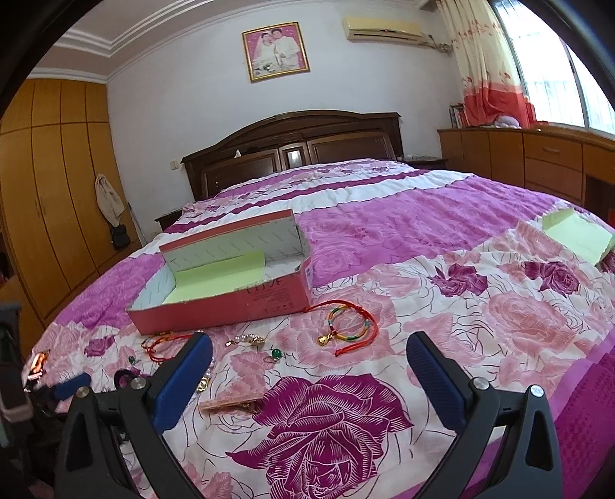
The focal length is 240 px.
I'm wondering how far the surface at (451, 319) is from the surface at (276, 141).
Approximately 206 cm.
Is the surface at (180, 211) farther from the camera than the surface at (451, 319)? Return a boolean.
True
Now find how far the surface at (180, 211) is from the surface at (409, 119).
Approximately 227 cm.
